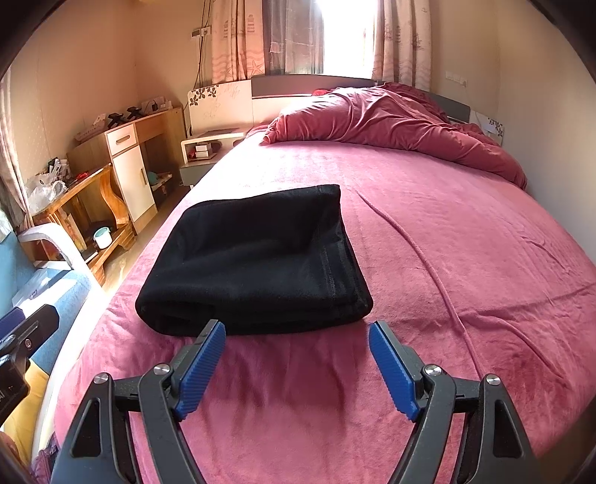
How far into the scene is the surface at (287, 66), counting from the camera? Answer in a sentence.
Looking through the camera, the surface at (287, 66) is about 140.2 cm away.
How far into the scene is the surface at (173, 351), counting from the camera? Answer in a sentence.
Looking through the camera, the surface at (173, 351) is about 23.5 cm away.
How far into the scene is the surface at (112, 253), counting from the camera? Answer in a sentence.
Looking through the camera, the surface at (112, 253) is about 110.9 cm away.
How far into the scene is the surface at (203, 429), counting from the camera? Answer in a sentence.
Looking through the camera, the surface at (203, 429) is about 16.0 cm away.
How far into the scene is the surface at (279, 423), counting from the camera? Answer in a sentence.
Looking through the camera, the surface at (279, 423) is about 17.3 cm away.
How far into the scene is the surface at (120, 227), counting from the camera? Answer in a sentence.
Looking through the camera, the surface at (120, 227) is about 109.0 cm away.
